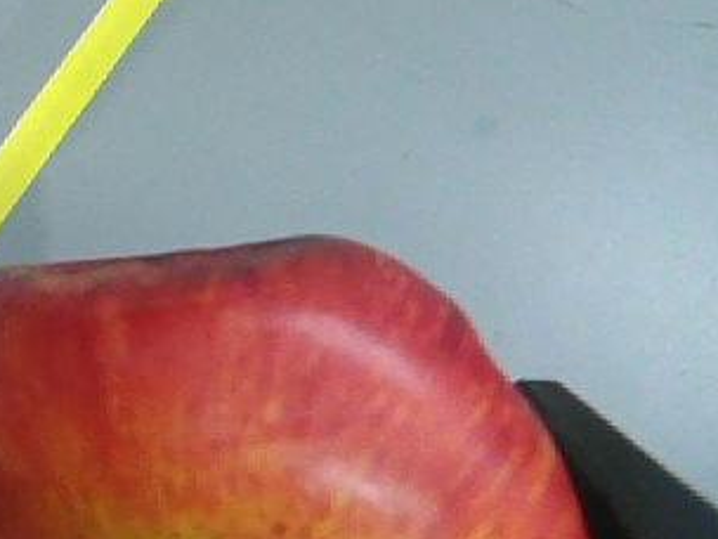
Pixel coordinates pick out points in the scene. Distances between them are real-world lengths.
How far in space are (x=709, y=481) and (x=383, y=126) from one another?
0.457 meters

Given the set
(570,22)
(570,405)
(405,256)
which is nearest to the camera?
(570,405)

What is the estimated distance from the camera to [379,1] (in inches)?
50.58

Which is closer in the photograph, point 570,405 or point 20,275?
point 20,275

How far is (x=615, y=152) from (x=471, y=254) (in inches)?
7.33

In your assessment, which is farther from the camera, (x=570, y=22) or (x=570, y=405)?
(x=570, y=22)

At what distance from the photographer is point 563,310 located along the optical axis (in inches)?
45.98

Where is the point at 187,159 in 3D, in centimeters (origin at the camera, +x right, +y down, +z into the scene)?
(-17.9, -11.5, 121.2)

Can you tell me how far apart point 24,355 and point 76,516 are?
12 millimetres

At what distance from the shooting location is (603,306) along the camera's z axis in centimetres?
117.1

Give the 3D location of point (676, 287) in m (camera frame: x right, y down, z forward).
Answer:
(0.301, 0.014, 1.180)

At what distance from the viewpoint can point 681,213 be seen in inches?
47.46

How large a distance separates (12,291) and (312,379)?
25 mm

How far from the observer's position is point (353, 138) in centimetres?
122.6

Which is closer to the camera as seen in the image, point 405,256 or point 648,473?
point 648,473

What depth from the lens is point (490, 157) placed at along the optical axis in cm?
122.1

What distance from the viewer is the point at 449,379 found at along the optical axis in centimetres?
9.3

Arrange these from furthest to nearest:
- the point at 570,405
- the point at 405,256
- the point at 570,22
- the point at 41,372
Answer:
the point at 570,22
the point at 405,256
the point at 570,405
the point at 41,372

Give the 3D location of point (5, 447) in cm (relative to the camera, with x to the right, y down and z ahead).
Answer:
(-2.5, 1.3, 8.2)

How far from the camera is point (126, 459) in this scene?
82mm

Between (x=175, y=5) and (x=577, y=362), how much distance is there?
571 millimetres

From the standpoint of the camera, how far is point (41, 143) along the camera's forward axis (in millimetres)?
1214

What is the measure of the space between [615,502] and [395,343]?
2.1cm
